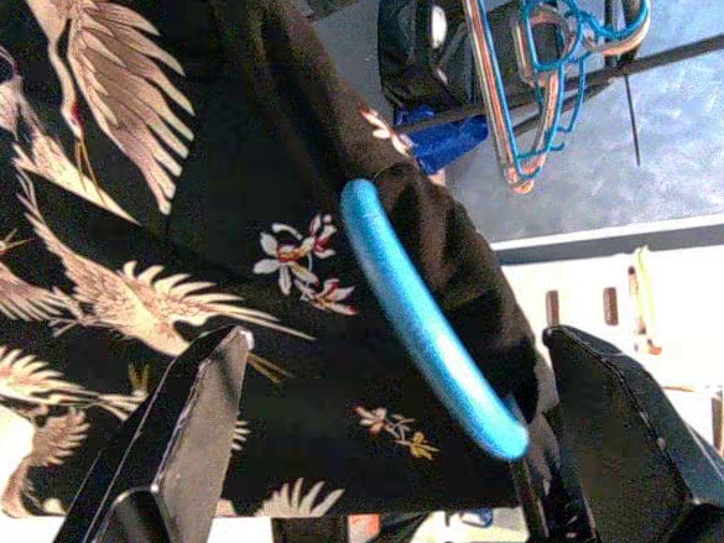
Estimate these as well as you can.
The camera's distance to the surface at 105,520 comes out to 6.3 centimetres.
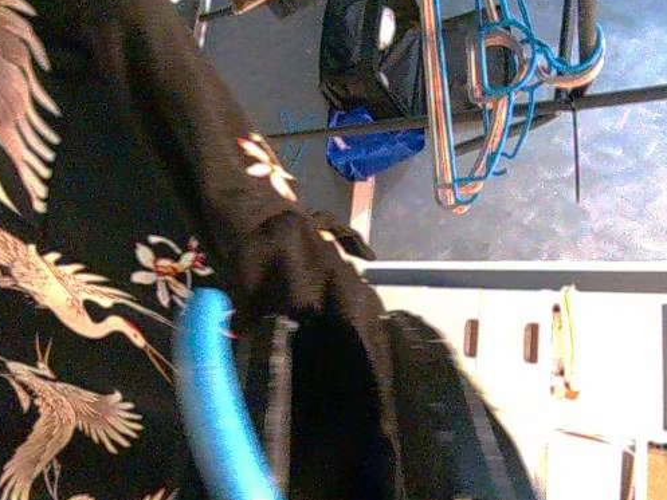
The camera's distance to the surface at 607,467 comes out to 112.5 centimetres.
